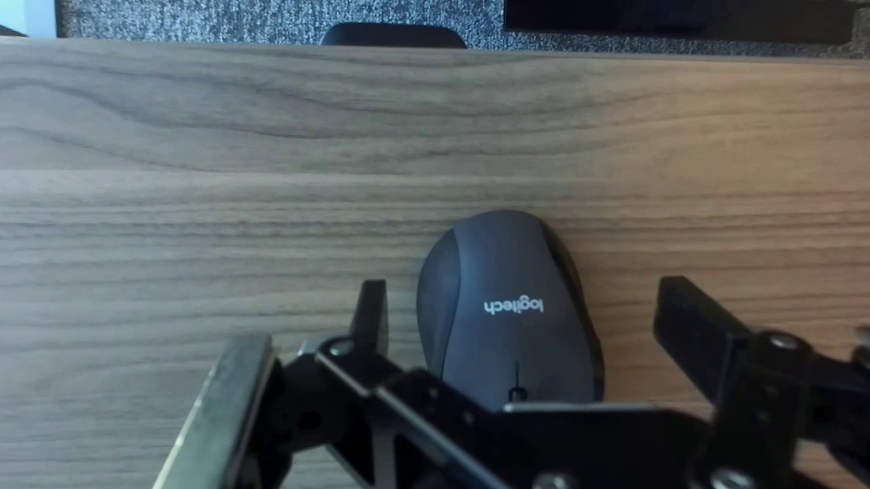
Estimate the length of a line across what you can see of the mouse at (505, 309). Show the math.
Physical size ≈ 6.3 cm
Edge pixels: (417, 316), (583, 303)
Size in the image = √((583 - 417)² + (316 - 303)²) = 167 px
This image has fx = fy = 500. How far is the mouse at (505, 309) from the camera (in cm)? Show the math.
Distance from the camera = focal length × physical size / size in the image = 500 × 6.3 / 167 = 18.9 cm
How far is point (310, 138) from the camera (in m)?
0.20
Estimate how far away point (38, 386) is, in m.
0.21
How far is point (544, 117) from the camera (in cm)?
20.5
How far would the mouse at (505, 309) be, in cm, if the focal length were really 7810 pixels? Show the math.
Distance from the camera = focal length × physical size / size in the image = 7810 × 6.3 / 167 = 294.6 cm
